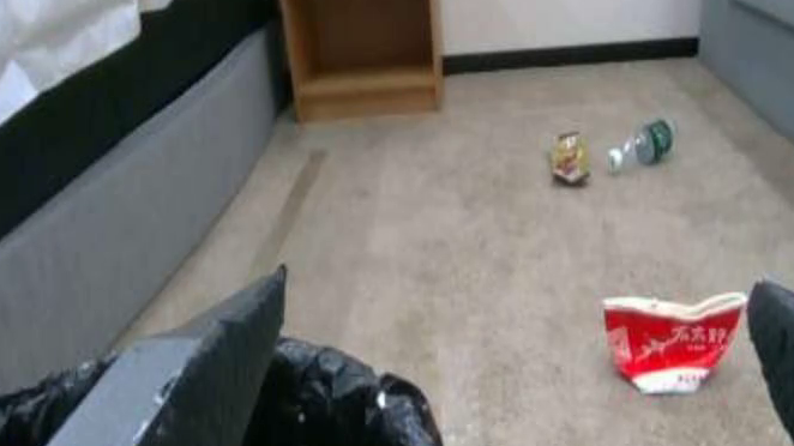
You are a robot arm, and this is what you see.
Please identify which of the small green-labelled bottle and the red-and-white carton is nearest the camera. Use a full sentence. Between the small green-labelled bottle and the red-and-white carton, the one more in the foreground is the red-and-white carton.
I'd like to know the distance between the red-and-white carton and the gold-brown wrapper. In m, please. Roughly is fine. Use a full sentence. The direct distance between the red-and-white carton and the gold-brown wrapper works out to 0.6 m.
